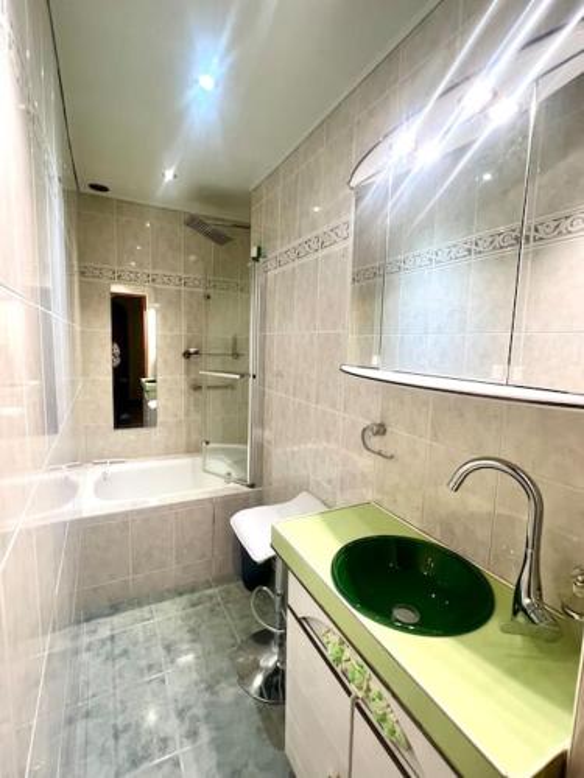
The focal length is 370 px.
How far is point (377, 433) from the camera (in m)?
1.405
